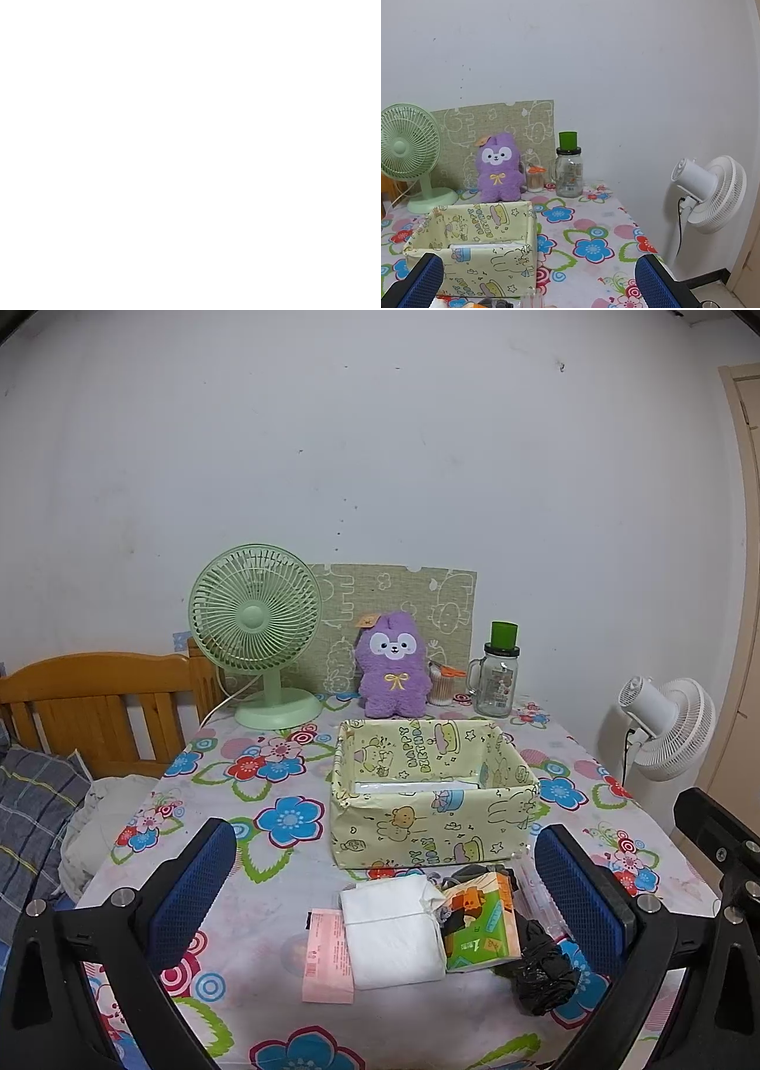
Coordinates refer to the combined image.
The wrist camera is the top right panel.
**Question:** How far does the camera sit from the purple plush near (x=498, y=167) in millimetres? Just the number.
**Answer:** 668

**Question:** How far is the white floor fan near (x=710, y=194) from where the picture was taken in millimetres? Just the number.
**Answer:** 710

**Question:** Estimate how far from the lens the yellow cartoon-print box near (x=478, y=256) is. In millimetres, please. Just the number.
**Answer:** 278

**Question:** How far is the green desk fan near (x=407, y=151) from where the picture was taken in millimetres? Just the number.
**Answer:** 504

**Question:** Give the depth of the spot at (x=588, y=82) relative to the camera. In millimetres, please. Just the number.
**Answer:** 776

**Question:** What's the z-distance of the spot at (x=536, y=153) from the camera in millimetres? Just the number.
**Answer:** 798

